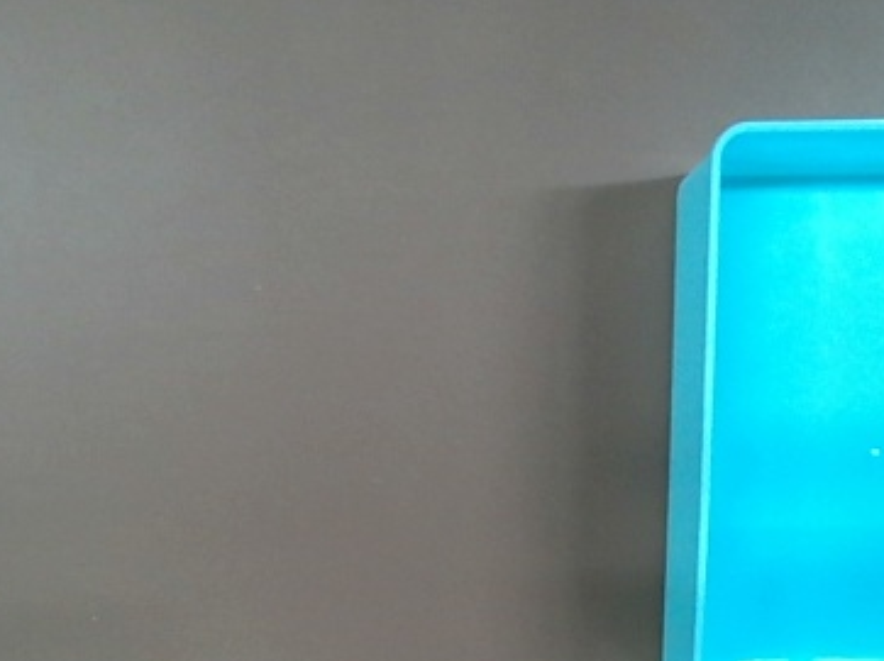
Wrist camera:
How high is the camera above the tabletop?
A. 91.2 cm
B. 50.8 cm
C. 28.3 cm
B.
